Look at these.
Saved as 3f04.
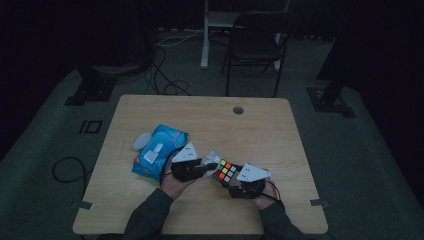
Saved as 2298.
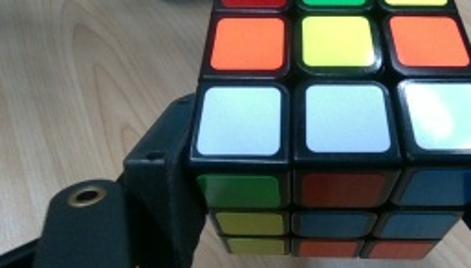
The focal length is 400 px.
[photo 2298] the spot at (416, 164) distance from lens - 5.9 cm
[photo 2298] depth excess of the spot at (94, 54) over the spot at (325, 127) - 17.6 cm
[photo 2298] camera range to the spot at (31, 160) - 19.4 cm
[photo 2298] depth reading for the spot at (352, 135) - 6.3 cm
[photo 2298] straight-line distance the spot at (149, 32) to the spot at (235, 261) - 15.5 cm
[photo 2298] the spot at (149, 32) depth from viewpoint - 25.6 cm
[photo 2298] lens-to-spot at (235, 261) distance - 16.8 cm
